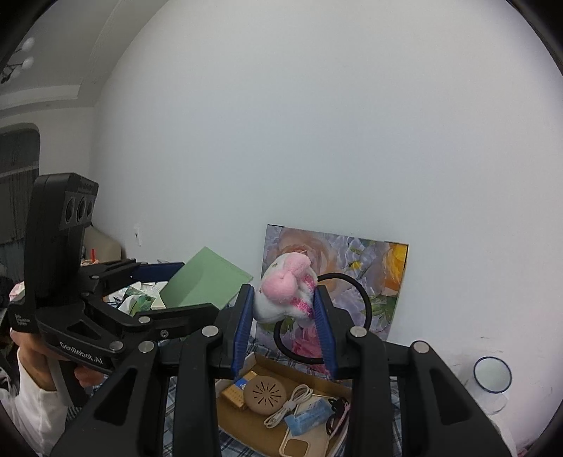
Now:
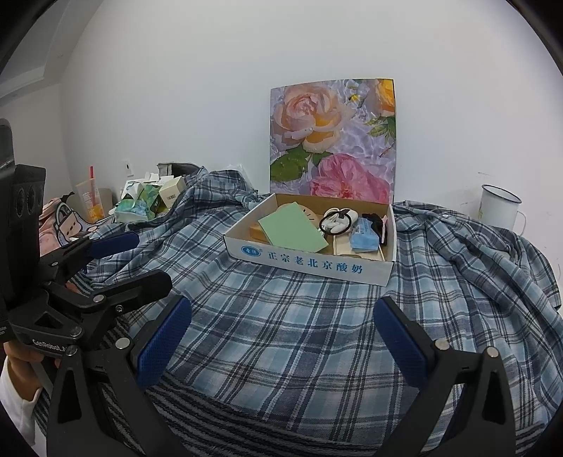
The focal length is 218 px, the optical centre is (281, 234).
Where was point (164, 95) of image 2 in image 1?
[169, 183]
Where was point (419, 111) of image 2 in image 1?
[431, 278]
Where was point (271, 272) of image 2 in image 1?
[227, 441]
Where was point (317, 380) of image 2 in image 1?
out of view
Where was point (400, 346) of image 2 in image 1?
on the gripper
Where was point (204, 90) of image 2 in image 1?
[203, 198]
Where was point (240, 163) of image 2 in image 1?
hidden
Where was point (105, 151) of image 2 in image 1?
[118, 207]
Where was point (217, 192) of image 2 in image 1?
hidden
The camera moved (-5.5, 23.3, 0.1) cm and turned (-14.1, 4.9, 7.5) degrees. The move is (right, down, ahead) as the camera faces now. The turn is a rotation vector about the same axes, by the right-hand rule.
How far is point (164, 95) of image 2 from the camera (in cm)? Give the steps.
Same point in image 1: (169, 183)
Lens distortion: too large to triangulate
Depth by eye ≈ 59.1 cm
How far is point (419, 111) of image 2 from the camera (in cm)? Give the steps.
Same point in image 1: (431, 278)
Lens distortion: too large to triangulate
Depth by eye ≈ 34.6 cm
